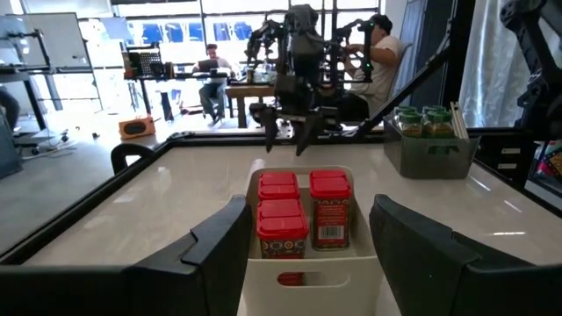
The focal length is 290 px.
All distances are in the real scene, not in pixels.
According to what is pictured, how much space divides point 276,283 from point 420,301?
18.9 centimetres

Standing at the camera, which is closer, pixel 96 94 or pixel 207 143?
pixel 207 143

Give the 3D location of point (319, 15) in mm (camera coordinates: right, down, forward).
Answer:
(63, -257, 498)

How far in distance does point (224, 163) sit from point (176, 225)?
23.6cm

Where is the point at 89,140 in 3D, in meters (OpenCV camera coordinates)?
(-2.288, -0.252, 3.318)

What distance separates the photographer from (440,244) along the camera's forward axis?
0.217 feet

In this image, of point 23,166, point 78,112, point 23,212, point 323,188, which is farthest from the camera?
point 78,112

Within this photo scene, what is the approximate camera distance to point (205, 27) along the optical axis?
3.305 meters

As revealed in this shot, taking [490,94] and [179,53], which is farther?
[179,53]

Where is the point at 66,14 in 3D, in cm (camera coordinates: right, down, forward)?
(-236.5, -160.1, 306.4)

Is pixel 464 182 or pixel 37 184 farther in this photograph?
pixel 37 184

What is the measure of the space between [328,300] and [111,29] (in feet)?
12.789

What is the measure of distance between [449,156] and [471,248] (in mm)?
532

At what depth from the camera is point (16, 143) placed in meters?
2.992

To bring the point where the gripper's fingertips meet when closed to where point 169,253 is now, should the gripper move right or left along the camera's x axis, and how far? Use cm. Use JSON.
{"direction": "left", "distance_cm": 3.6}

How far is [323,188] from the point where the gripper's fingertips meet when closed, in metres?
0.207

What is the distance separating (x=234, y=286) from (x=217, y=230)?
1.9 cm

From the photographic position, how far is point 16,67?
10.077 feet

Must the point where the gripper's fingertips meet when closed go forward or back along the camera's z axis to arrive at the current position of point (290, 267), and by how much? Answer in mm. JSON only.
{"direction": "forward", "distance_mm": 125}

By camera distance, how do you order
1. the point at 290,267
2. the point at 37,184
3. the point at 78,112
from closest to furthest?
the point at 290,267
the point at 37,184
the point at 78,112

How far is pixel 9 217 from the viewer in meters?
1.874

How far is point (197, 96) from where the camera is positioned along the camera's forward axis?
11.016ft

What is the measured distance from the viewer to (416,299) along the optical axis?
0.074 metres

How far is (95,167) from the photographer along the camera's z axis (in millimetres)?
2588

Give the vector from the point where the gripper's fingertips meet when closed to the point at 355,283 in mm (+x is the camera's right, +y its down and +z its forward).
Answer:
(50, 84, 128)

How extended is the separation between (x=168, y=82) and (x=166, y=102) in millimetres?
224

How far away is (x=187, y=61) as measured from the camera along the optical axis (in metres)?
3.405
